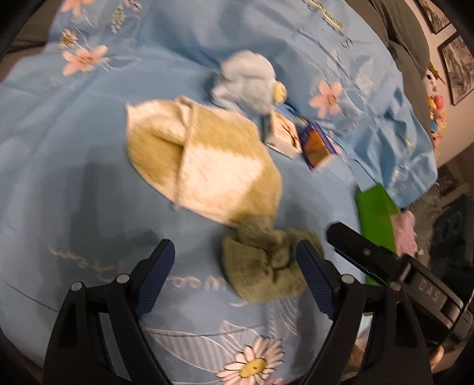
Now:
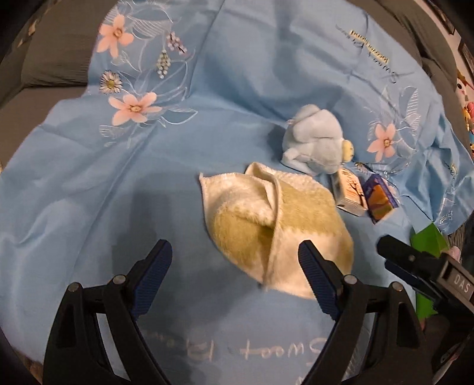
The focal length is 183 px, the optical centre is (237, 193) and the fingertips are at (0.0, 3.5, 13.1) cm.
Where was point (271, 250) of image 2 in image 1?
[182, 166]
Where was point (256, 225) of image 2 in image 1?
[170, 144]
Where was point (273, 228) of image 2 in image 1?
[184, 144]
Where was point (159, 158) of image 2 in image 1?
[96, 96]
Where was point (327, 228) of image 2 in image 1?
[244, 150]
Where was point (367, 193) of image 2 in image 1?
[303, 139]
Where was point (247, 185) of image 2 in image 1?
[167, 110]
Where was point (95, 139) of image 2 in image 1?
[45, 88]
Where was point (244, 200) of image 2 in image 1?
[161, 120]
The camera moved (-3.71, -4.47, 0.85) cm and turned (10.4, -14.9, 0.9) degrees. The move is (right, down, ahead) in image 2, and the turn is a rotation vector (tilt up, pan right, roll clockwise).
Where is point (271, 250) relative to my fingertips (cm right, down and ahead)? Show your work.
Match in image 1: (182, 166)
Lens distortion: small
With the camera's turn undone = (182, 166) rotated by (-10.4, 14.9, -0.9) degrees = (231, 200)
Disparity in y = 200 - 250 = -50 px
Pixels from centre = 200 - 193 = 7 px
Depth = (focal length * move down - pixels from centre * move ahead) / disparity = (183 * (-4.47) - 7 * 0.85) / (-50) = (-818.01 - 5.95) / (-50) = -823.96 / (-50) = 16.5 cm
Right of the camera: about 3.2 cm
Down from the camera: about 5.4 cm
From the fingertips = (right, down, depth) - fingertips = (3.2, 5.4, 16.5) - (0.0, 3.5, 13.1) = (3.2, 1.9, 3.4) cm
Between the fingers? no
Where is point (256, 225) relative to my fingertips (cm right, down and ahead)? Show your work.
Match in image 1: (170, 144)
Lens distortion: too large to triangulate
Estimated depth: about 17.0 cm
Right of the camera = (x - centre x) * depth / focal length = (256 - 237) * 17.0 / 183 = 1.8 cm
Down from the camera = (y - centre y) * depth / focal length = (225 - 193) * 17.0 / 183 = 3.0 cm
From the fingertips = (right, down, depth) - fingertips = (1.8, 3.0, 17.0) - (0.0, 3.5, 13.1) = (1.8, -0.5, 3.9) cm
Between the fingers? no
